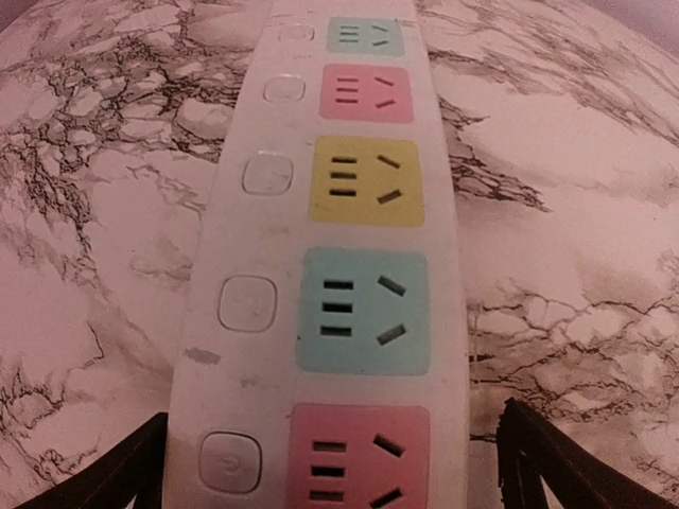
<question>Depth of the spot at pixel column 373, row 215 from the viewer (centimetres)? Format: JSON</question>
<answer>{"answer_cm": 10.6}</answer>
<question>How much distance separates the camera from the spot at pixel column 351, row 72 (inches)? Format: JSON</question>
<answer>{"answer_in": 5.3}</answer>
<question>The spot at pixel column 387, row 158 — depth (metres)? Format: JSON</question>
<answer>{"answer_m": 0.115}</answer>
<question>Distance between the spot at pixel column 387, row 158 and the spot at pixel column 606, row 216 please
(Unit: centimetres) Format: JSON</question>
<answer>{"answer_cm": 12.1}</answer>
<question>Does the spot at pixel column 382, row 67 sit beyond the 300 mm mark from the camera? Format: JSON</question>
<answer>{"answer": false}</answer>
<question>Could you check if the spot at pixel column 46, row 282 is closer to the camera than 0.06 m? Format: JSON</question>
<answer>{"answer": false}</answer>
